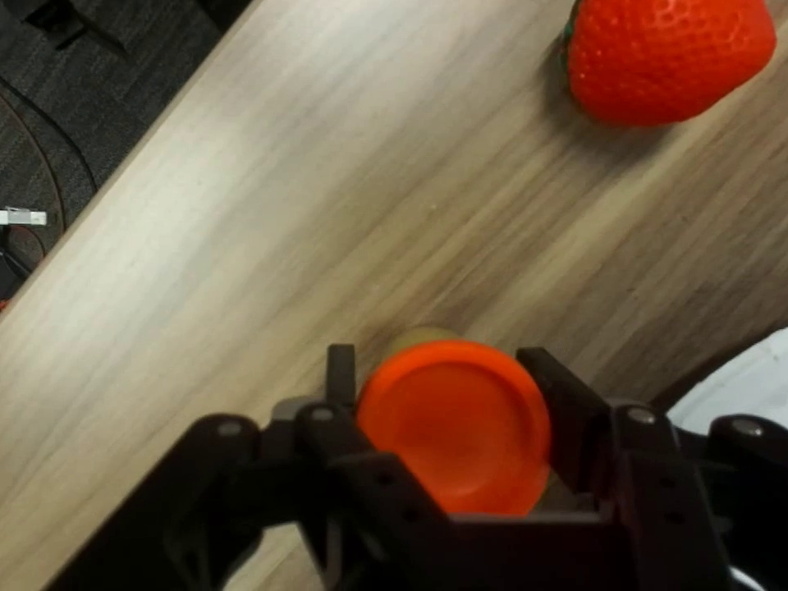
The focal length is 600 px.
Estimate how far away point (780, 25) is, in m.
0.180
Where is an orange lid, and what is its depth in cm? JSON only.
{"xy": [452, 411], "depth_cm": 15.1}
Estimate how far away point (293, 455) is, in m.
0.118
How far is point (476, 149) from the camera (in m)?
0.189
